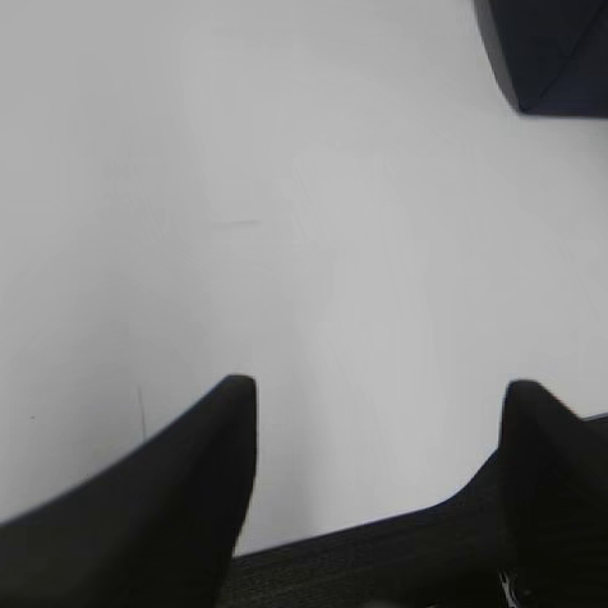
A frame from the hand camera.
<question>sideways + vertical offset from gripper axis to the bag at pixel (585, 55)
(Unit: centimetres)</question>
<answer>Right: 12.2 centimetres and up: 6.2 centimetres</answer>
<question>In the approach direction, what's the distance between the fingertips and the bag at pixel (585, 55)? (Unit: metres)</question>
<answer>0.302 metres</answer>
